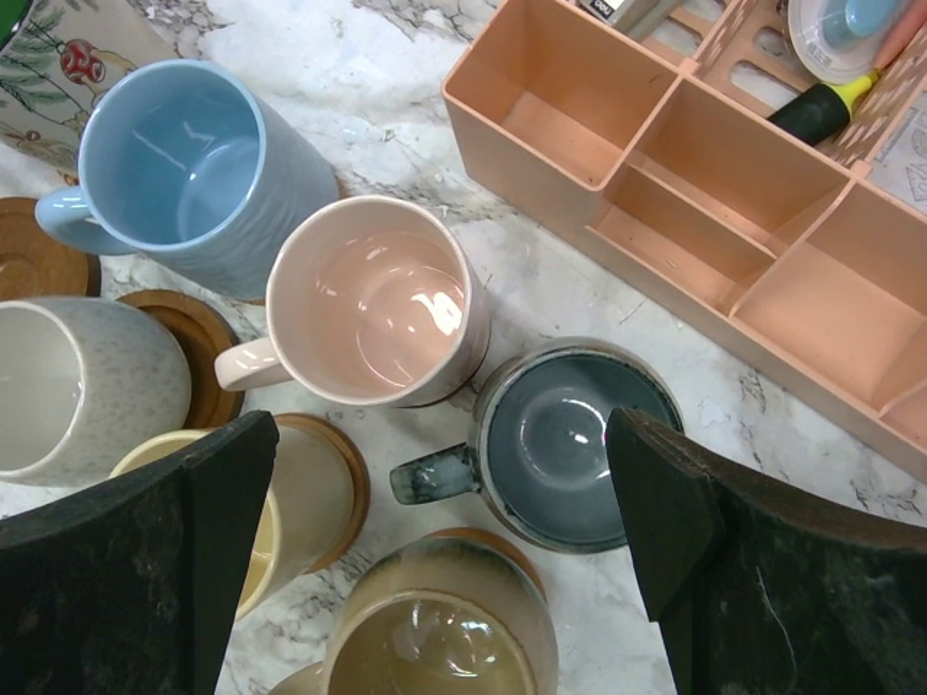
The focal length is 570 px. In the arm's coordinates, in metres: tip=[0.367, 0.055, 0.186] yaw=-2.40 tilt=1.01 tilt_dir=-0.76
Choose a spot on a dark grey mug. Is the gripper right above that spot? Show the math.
Dark grey mug: at (539, 430)
Going straight down, the gripper lands at: (469, 421)
Offset right in the picture: about 0.030 m
Offset up in the picture: about -0.004 m
Picture right, in the arm's axes = (cos(yaw), sin(yaw)) = (cos(-2.40), sin(-2.40)) = (-0.737, -0.675)
Picture up, in the arm's axes = (-sin(yaw), cos(yaw)) = (0.675, -0.737)
Move = offset right * picture right + offset up * picture up = 0.030 * (-0.737, -0.675) + (-0.004) * (0.675, -0.737) = (-0.025, -0.017) m
Target = tip + move = (0.367, 0.055) + (-0.025, -0.017) = (0.342, 0.038) m
Length of the move = sqrt((-0.025)^2 + (-0.017)^2) = 0.030 m
Lined up (within 0.02 m)? 0.030 >= 0.02, so no
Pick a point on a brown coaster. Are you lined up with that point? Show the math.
Brown coaster: at (39, 267)
Going straight down, the gripper lands at: (469, 421)
Offset right in the picture: about -0.274 m
Offset up in the picture: about 0.098 m
Picture right, in the arm's axes = (cos(yaw), sin(yaw)) = (cos(-2.40), sin(-2.40)) = (-0.737, -0.675)
Picture up, in the arm's axes = (-sin(yaw), cos(yaw)) = (0.675, -0.737)
Move = offset right * picture right + offset up * picture up = -0.274 * (-0.737, -0.675) + 0.098 * (0.675, -0.737) = (0.268, 0.113) m
Target = tip + move = (0.367, 0.055) + (0.268, 0.113) = (0.635, 0.168) m
Length of the move = sqrt(0.268^2 + 0.113^2) = 0.291 m
Lined up (within 0.02 m)? 0.291 >= 0.02, so no
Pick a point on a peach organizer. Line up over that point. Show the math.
Peach organizer: at (842, 304)
Going straight down, the gripper lands at: (469, 421)
Offset right in the picture: about 0.179 m
Offset up in the picture: about 0.055 m
Picture right, in the arm's axes = (cos(yaw), sin(yaw)) = (cos(-2.40), sin(-2.40)) = (-0.737, -0.675)
Picture up, in the arm's axes = (-sin(yaw), cos(yaw)) = (0.675, -0.737)
Move = offset right * picture right + offset up * picture up = 0.179 * (-0.737, -0.675) + 0.055 * (0.675, -0.737) = (-0.095, -0.161) m
Target = tip + move = (0.367, 0.055) + (-0.095, -0.161) = (0.272, -0.106) m
Length of the move = sqrt((-0.095)^2 + (-0.161)^2) = 0.187 m
Lined up before the move (within 0.02 m)? 0.187 >= 0.02, so no
